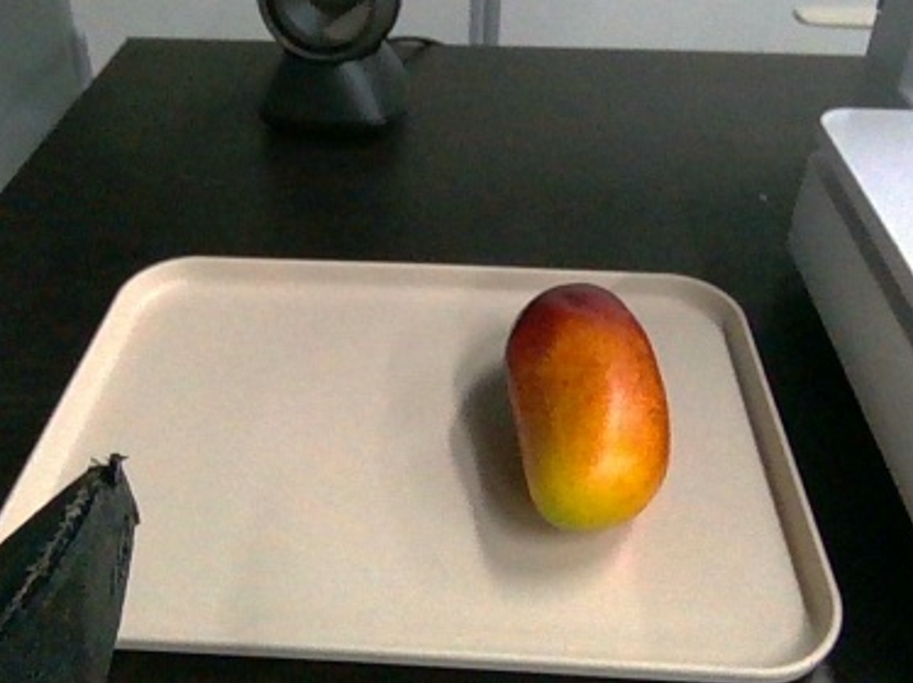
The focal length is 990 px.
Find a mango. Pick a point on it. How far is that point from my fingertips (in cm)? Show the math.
Where the fingertips would meet: at (520, 475), depth: about 10.0 cm
Mango: at (584, 376), depth: about 36.6 cm
Forward = object depth - fingertip depth = 36.6 - 10.0 = 26.6 cm
Right of the fingertips: about 4.7 cm
Down from the fingertips: about 2.3 cm
Total distance = sqrt(forward^2 + right^2 + down^2) = sqrt(26.6^2 + 4.7^2 + 2.3^2) = 27.1 cm
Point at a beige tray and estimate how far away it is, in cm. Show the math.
Position in the image: (306, 415)
Edges: (39, 440), (799, 485)
Size in pixels = sqrt((799 - 39)^2 + (485 - 440)^2) = 761 px
True size: about 30.3 cm
Distance = focal length * true size / size in pixels = 990 * 30.3 / 761 = 39.4 cm
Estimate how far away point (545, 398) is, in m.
0.367
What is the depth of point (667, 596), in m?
0.349
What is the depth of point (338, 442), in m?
0.413
